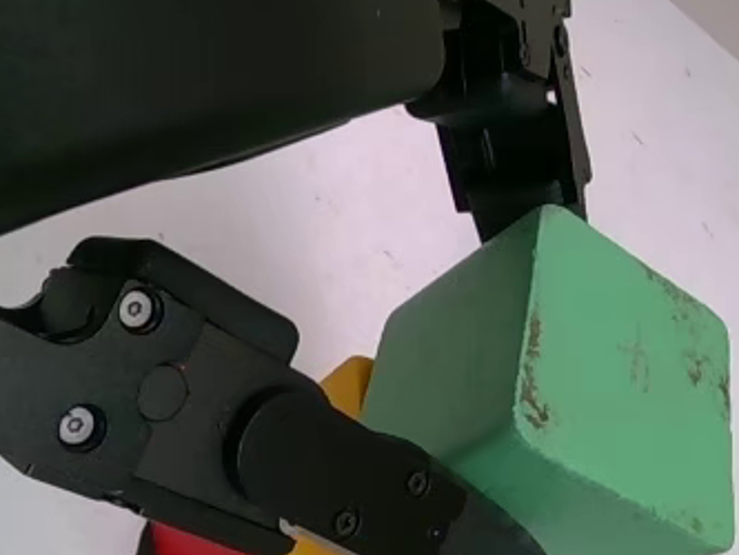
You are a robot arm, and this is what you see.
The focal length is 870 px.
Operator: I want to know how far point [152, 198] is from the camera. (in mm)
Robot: About 280 mm from the camera.
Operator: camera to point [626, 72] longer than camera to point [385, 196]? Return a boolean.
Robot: true
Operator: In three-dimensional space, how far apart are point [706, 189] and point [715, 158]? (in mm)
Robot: approx 38 mm
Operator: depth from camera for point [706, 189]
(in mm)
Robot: It's 470 mm away.
